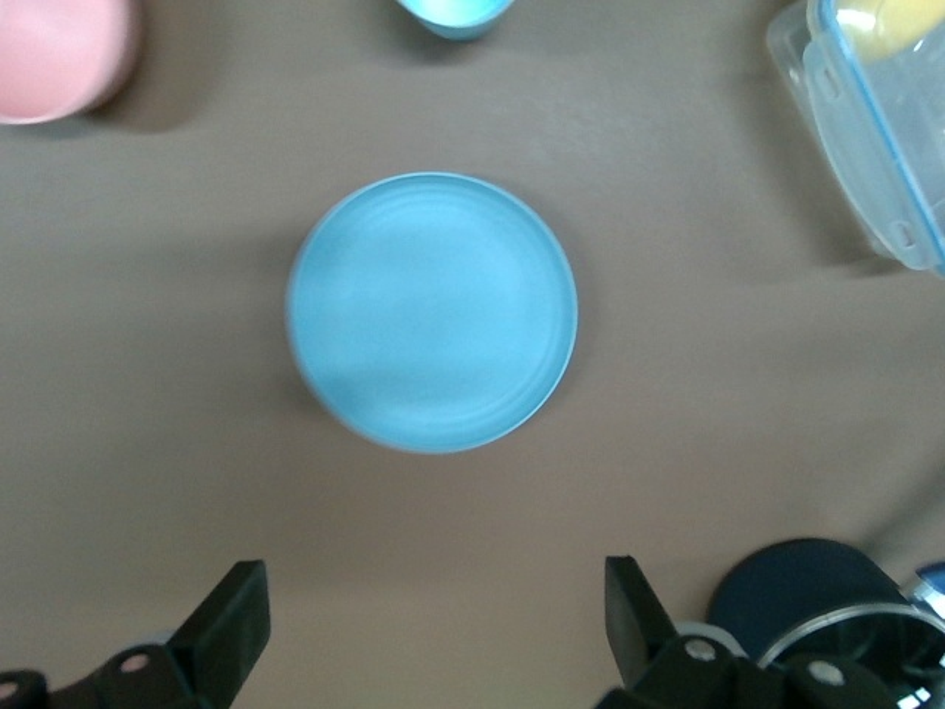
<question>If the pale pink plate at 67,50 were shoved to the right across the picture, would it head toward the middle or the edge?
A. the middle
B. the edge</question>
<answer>A.</answer>
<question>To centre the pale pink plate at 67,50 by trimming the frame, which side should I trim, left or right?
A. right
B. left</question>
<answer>A.</answer>
